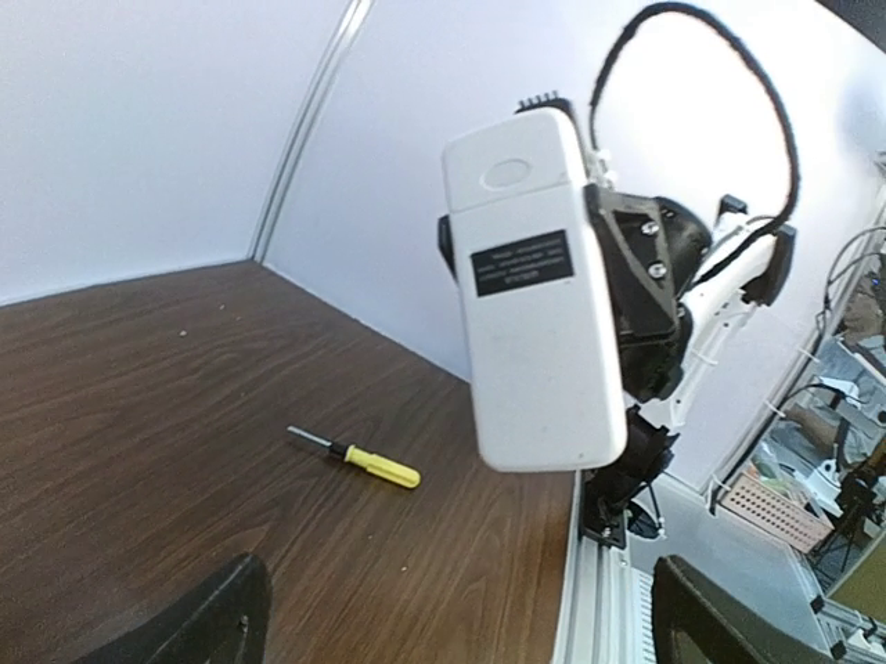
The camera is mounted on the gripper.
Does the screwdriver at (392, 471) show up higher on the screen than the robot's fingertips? Yes.
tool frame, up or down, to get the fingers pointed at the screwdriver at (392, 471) You'd move down.
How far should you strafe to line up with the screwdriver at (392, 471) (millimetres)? Close to 69 millimetres left.
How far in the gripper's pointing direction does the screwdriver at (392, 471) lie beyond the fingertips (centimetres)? I'd say 31.1 centimetres.
